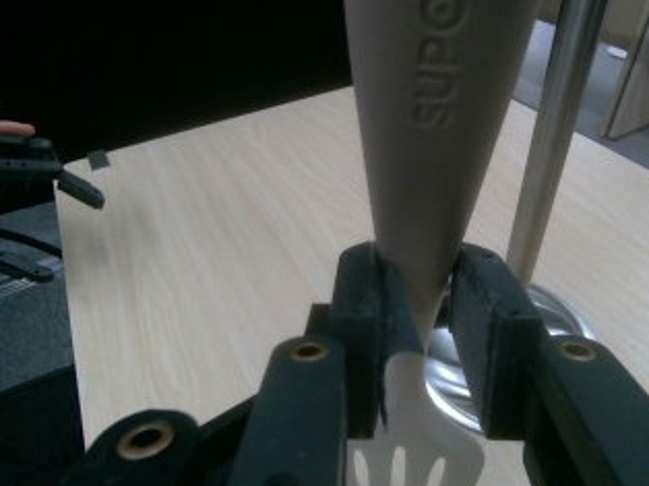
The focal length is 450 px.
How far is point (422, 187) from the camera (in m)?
0.076
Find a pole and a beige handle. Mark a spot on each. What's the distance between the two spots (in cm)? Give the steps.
Pole: at (557, 125), depth ≈ 21.9 cm
Beige handle: at (437, 125), depth ≈ 6.7 cm
Offset in the image plane ≈ 9.1 cm
Depth offset = 21.9 − 6.7 = 15.2 cm
Distance = √(offset in the image plane² + depth offset²) = √(9.1² + 15.2²) = 17.7 cm
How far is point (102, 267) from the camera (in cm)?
41.5
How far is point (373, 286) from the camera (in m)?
0.084
